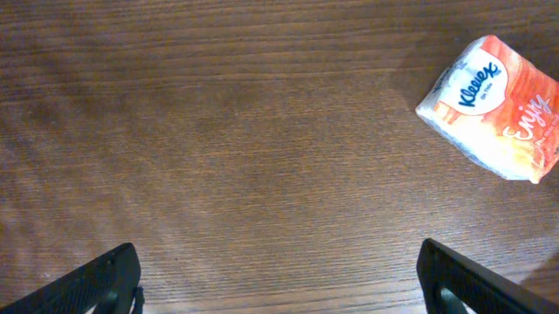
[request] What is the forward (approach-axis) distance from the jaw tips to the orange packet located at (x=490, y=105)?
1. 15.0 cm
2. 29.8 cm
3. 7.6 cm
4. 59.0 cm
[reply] 3
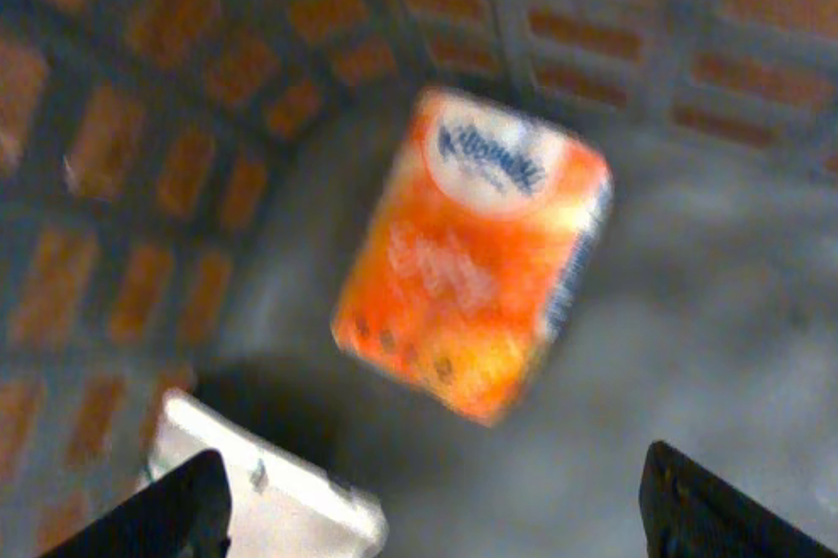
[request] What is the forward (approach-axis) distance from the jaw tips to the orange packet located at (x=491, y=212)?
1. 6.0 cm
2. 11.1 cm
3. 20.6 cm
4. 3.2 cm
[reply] 1
